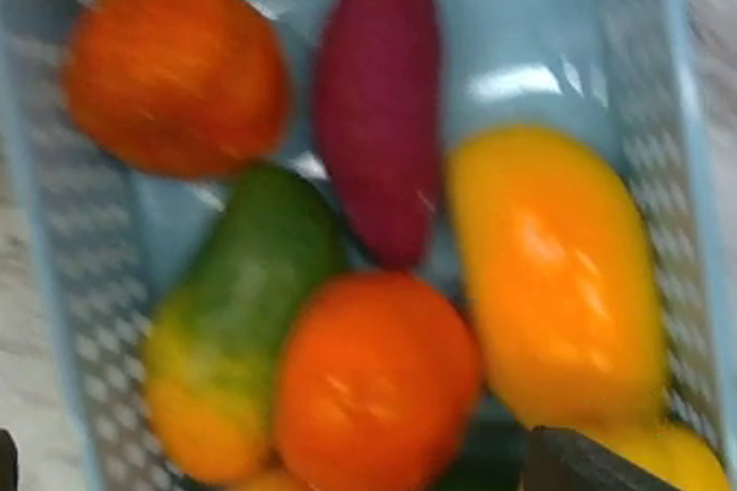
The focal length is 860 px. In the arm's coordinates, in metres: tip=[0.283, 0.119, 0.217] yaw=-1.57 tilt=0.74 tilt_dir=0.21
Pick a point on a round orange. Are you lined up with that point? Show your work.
Round orange: at (380, 378)
Where the gripper would land if lowered vertically: (356, 331)
Gap right in the image ≈ 0.008 m
Gap up in the image ≈ -0.013 m
Image right, in the arm's axes = (cos(yaw), sin(yaw)) = (cos(-1.57), sin(-1.57)) = (0.001, -1.000)
Image up, in the arm's axes = (-sin(yaw), cos(yaw)) = (1.000, 0.001)
Move = gap right * image right + gap up * image up = 0.008 * (0.001, -1.000) + (-0.013) * (1.000, 0.001) = (-0.013, -0.008) m
New position = tip + move = (0.283, 0.119) + (-0.013, -0.008) = (0.270, 0.111) m
Distance to move = sqrt((-0.013)^2 + (-0.008)^2) = 0.015 m
Lined up (within 0.02 m)? 0.015 < 0.02, so yes
